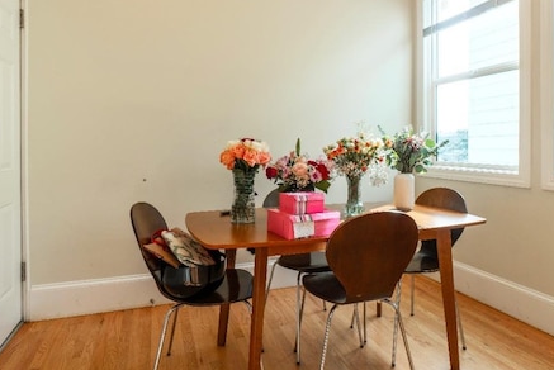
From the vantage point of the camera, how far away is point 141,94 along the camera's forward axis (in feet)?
9.60

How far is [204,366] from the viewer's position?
85.5 inches

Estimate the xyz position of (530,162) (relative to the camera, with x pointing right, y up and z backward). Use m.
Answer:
(1.62, 0.14, -2.44)

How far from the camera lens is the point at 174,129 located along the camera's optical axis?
3005mm

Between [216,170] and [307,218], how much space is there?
1510mm

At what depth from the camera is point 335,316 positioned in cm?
273

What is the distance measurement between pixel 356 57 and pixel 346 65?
125mm

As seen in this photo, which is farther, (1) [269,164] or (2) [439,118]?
(2) [439,118]

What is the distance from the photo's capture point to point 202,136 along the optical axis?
10.0 feet

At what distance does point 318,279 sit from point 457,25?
2.45m

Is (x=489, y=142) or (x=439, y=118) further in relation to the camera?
(x=439, y=118)

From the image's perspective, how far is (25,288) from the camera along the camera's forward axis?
2791mm

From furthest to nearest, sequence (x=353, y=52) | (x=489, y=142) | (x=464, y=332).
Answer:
1. (x=353, y=52)
2. (x=489, y=142)
3. (x=464, y=332)

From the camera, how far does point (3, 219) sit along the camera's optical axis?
97.2 inches

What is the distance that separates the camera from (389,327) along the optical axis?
8.26 feet

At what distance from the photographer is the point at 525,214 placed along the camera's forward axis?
8.21 ft

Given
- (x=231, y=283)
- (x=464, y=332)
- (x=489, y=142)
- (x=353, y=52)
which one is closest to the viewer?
(x=231, y=283)

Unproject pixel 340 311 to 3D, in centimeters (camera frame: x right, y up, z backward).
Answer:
(45, -87, -281)

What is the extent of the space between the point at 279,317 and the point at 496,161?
1.90 metres

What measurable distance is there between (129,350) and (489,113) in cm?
286

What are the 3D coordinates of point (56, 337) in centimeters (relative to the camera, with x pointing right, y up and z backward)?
(-130, -90, -259)

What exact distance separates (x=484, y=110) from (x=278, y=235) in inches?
82.5
